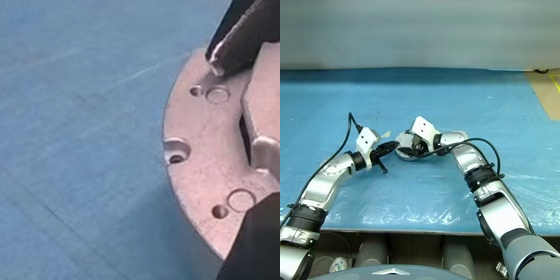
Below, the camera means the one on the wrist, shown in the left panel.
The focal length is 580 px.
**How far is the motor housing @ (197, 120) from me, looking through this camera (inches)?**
That's 4.7 in.

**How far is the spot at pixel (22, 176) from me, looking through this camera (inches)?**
That's 6.8 in.

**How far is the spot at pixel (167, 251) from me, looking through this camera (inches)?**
That's 5.7 in.

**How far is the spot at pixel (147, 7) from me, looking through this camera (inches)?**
That's 9.0 in.

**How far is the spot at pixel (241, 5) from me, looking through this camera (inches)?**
That's 4.7 in.

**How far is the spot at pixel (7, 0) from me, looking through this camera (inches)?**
That's 9.7 in.

